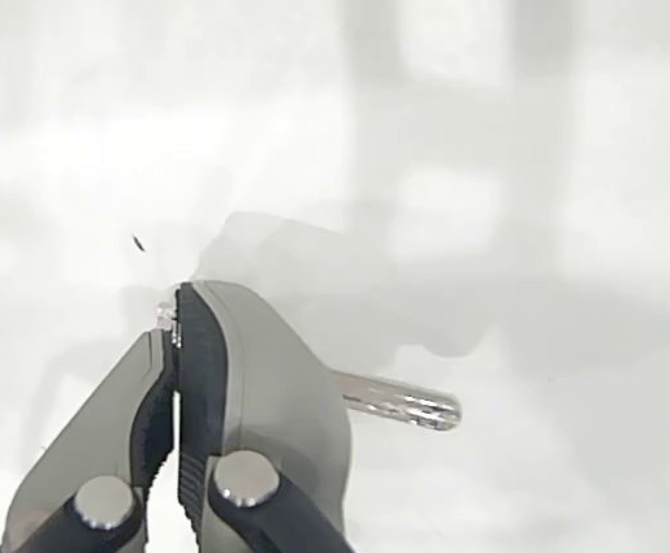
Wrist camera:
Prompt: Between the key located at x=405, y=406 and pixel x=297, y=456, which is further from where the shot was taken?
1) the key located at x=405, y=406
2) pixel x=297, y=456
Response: 1) the key located at x=405, y=406

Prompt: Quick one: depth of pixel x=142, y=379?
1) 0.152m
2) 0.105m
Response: 2) 0.105m

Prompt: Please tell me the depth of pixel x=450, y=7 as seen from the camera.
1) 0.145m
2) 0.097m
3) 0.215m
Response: 2) 0.097m

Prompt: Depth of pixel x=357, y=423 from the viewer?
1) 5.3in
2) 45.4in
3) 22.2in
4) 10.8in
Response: 1) 5.3in

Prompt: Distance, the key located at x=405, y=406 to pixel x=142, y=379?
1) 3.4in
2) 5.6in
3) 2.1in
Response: 3) 2.1in

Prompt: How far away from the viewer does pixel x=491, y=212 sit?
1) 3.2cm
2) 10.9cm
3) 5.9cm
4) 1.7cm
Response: 2) 10.9cm

